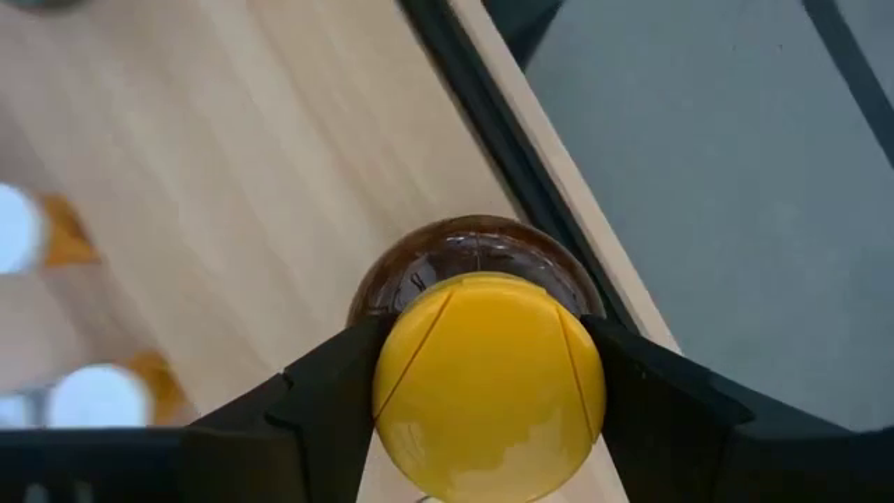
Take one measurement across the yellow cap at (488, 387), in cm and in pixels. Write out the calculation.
Actual size ≈ 4.4 cm
Edge pixels: (375, 387), (604, 387)
Apparent size = 604 - 375 = 229 px
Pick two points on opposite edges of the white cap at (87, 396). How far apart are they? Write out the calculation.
Actual size ≈ 4.7 cm
Edge pixels: (48, 396), (150, 396)
Apparent size = 150 - 48 = 102 px
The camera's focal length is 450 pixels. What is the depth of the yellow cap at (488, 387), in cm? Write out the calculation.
Distance = focal length × actual size / apparent size = 450 × 4.4 / 229 = 8.6 cm
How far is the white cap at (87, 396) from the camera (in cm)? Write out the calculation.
Distance = focal length × actual size / apparent size = 450 × 4.7 / 102 = 20.7 cm
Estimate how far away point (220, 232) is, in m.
0.233
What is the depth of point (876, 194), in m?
1.084
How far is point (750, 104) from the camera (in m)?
1.074
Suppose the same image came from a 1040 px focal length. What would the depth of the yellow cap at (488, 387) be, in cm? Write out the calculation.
Distance = focal length × actual size / apparent size = 1040 × 4.4 / 229 = 20.0 cm
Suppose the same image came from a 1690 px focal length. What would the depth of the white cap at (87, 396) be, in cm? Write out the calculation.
Distance = focal length × actual size / apparent size = 1690 × 4.7 / 102 = 77.9 cm
